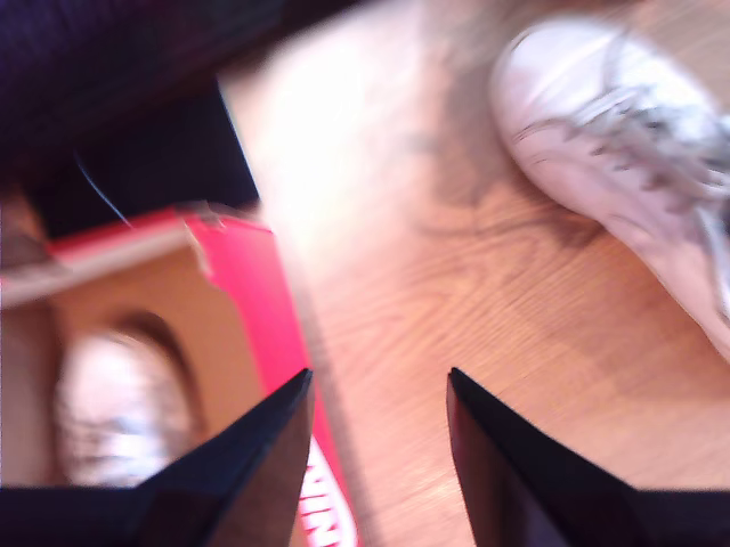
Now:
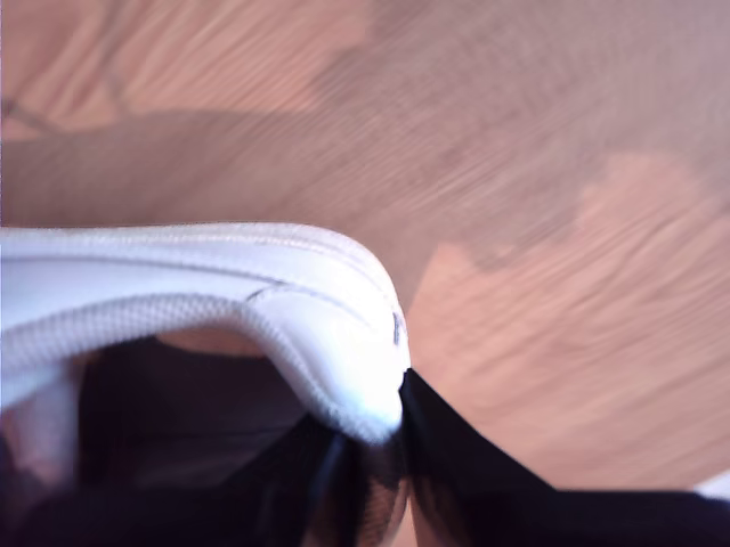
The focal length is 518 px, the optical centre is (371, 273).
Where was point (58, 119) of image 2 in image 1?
[606, 255]
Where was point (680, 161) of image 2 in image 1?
out of view
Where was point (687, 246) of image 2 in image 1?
out of view
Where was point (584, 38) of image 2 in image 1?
out of view
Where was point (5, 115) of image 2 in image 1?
[575, 251]
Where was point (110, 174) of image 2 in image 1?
[630, 286]
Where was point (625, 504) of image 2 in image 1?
on the gripper
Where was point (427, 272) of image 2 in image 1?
out of view
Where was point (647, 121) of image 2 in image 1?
out of view
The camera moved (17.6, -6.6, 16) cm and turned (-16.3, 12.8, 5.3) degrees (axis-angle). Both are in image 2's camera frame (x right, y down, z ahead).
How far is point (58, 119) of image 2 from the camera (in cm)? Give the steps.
Match in image 1: (606, 255)
Lens distortion: small
With the camera's turn undone = (606, 255) rotated by (16.3, -12.8, -5.3) degrees = (476, 92)
Parallax in x = 476 - 58 = 418 px
Pixels from centre = 476 - 371 = 105 px
Depth = (focal length * move right - pixels from centre * move ahead) / parallax = (518 * 17.6 - 105 * 16) / 418 = (9116.8 - 1680) / 418 = 7436.8 / 418 = 17.8 cm
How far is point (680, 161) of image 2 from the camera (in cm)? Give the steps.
Match in image 1: out of view, so can't triangulate
Depth ≈ 18.8 cm
